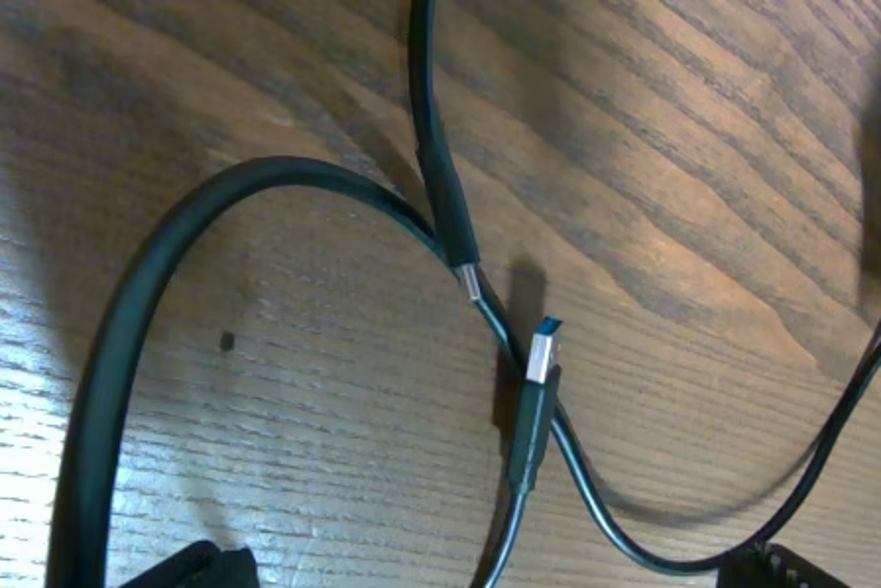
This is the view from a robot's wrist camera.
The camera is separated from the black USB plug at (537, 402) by 16.1 cm.
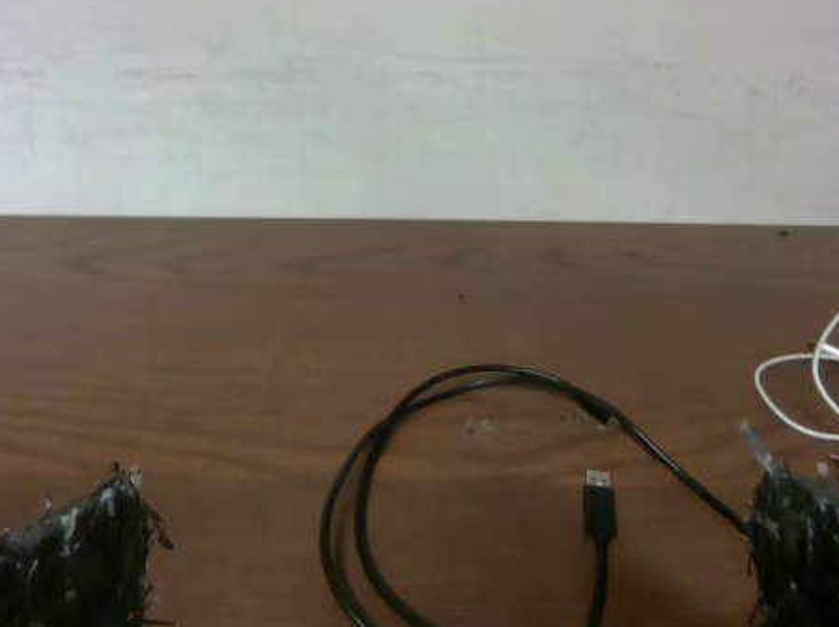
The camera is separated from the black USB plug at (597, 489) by 31.1 cm.
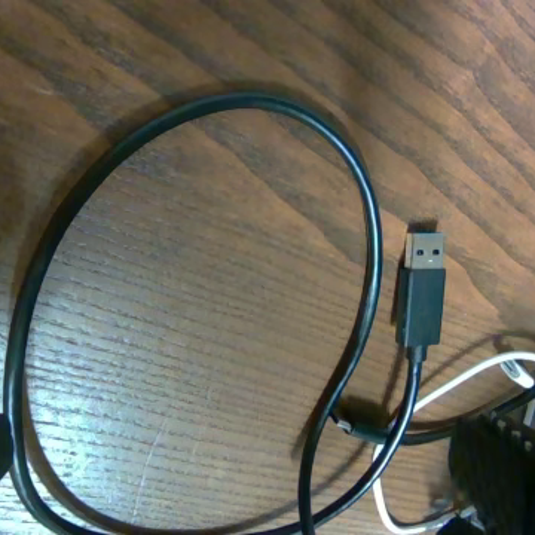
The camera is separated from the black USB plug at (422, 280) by 16.4 cm.
